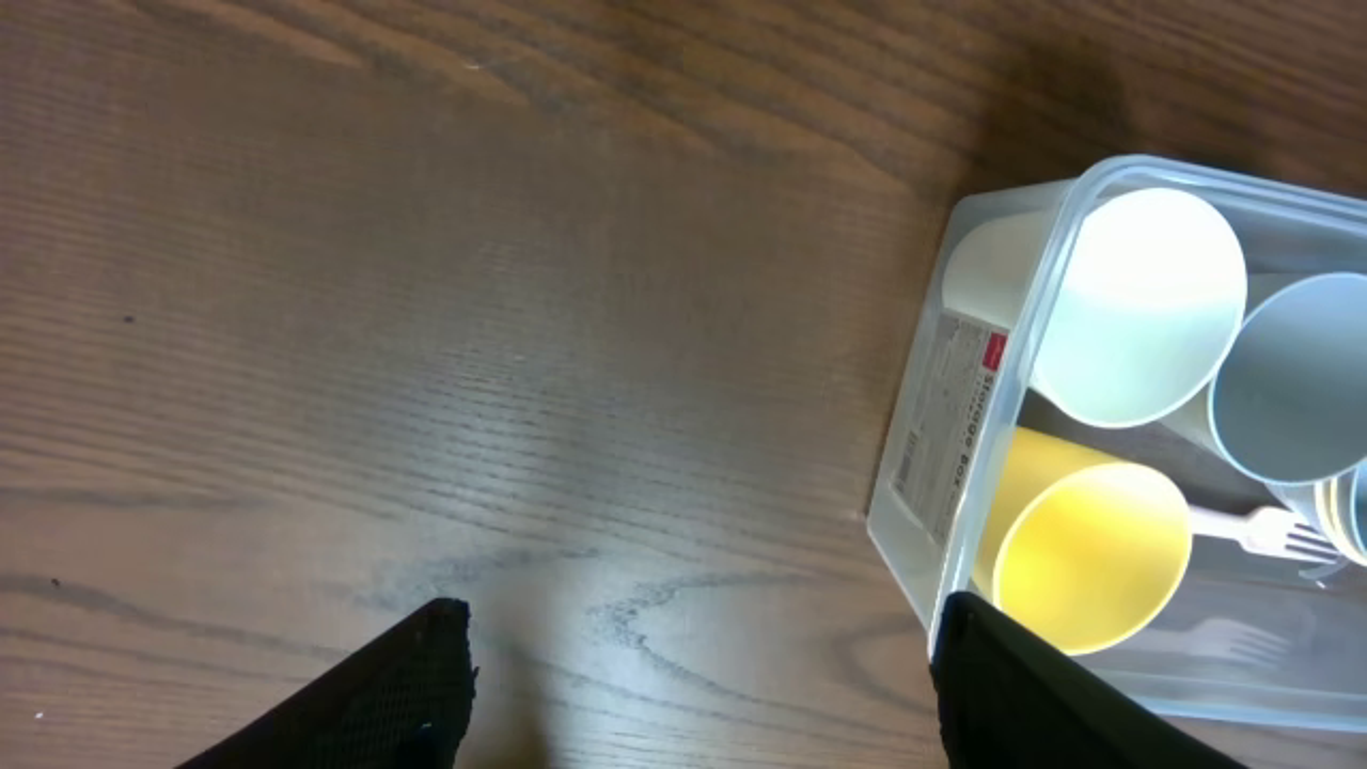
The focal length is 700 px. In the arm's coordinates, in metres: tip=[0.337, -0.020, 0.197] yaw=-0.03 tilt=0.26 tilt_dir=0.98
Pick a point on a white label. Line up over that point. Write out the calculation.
White label: at (955, 385)
Spot straight below the gripper: (616, 350)
Gap right in the image ~ 0.120 m
Gap up in the image ~ -0.003 m
Image right, in the arm's axes = (cos(yaw), sin(yaw)) = (cos(-0.03), sin(-0.03)) = (1.000, -0.030)
Image up, in the arm's axes = (-sin(yaw), cos(yaw)) = (0.030, 1.000)
Move = gap right * image right + gap up * image up = 0.120 * (1.000, -0.030) + (-0.003) * (0.030, 1.000) = (0.120, -0.007) m
Goal = tip + move = (0.337, -0.020) + (0.120, -0.007) = (0.457, -0.027) m
Distance to move = sqrt(0.120**2 + (-0.007)**2) = 0.120 m
Already lined up (within 0.02 m)? 0.120 >= 0.02, so no
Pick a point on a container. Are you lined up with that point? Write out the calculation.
Container: at (1246, 654)
Spot straight below the gripper: (616, 350)
Gap right in the image ~ 0.347 m
Gap up in the image ~ -0.177 m
Image right, in the arm's axes = (cos(yaw), sin(yaw)) = (cos(-0.03), sin(-0.03)) = (1.000, -0.030)
Image up, in the arm's axes = (-sin(yaw), cos(yaw)) = (0.030, 1.000)
Move = gap right * image right + gap up * image up = 0.347 * (1.000, -0.030) + (-0.177) * (0.030, 1.000) = (0.342, -0.187) m
Goal = tip + move = (0.337, -0.020) + (0.342, -0.187) = (0.679, -0.207) m
Distance to move = sqrt(0.342**2 + (-0.187)**2) = 0.390 m
Lined up (within 0.02 m)? 0.390 >= 0.02, so no
